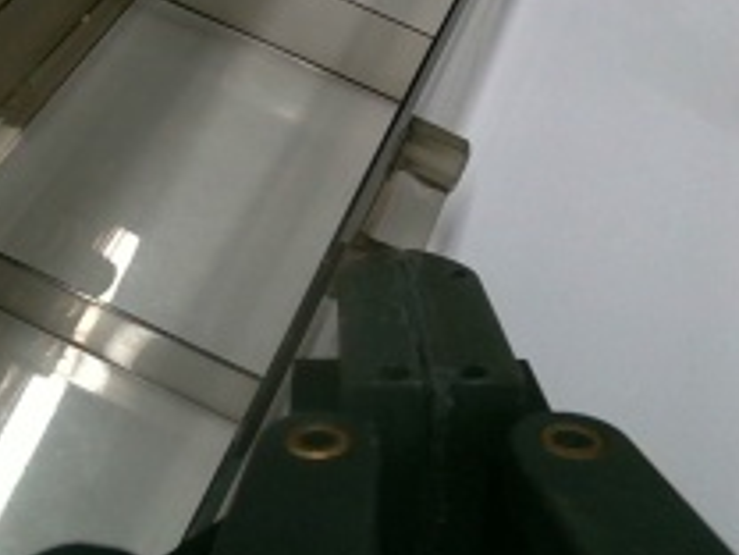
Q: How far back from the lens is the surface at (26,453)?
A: Approximately 10.8 cm.
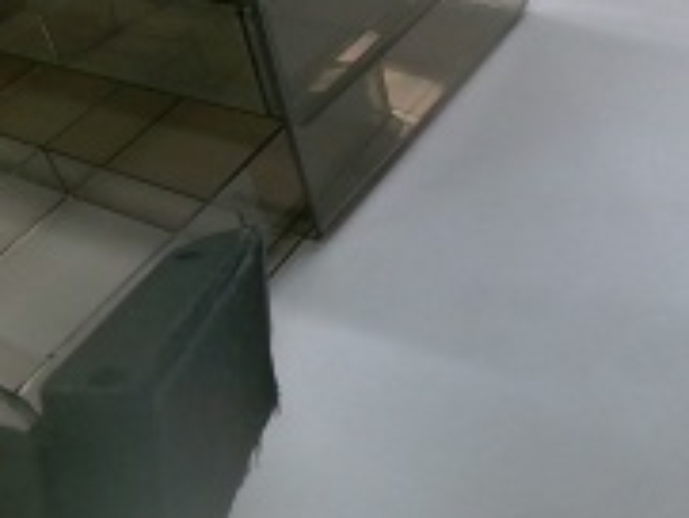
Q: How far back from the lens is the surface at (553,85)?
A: Approximately 25.0 cm.
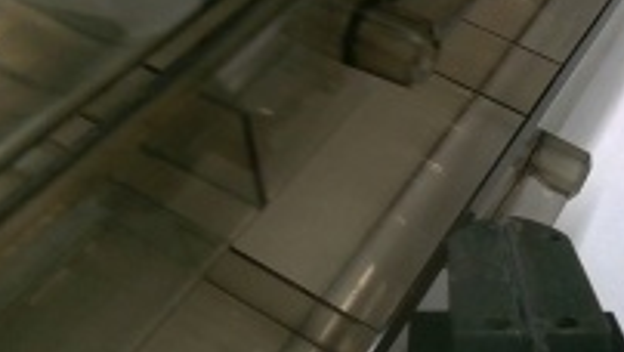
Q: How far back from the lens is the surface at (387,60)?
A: Approximately 9.2 cm.
